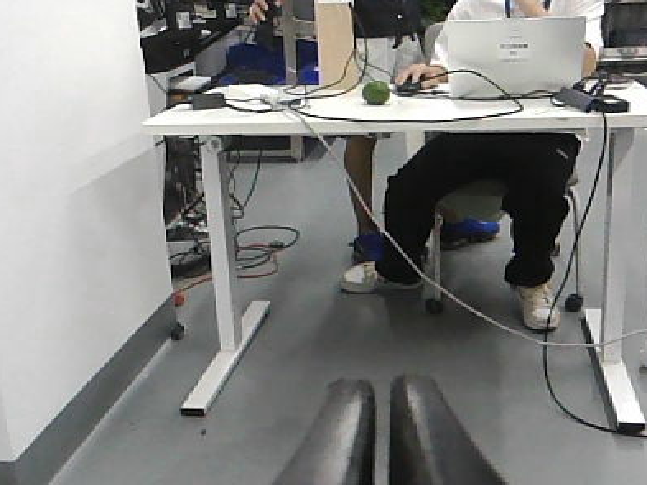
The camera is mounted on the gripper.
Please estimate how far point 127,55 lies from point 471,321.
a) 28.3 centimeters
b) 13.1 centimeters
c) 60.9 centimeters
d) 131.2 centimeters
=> d)
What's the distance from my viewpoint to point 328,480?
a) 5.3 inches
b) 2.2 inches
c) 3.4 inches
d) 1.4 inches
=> c)
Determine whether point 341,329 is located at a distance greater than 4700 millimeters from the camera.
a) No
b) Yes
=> a)
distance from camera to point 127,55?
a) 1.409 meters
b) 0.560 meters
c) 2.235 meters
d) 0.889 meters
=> c)
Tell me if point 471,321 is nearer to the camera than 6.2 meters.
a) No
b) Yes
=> b)
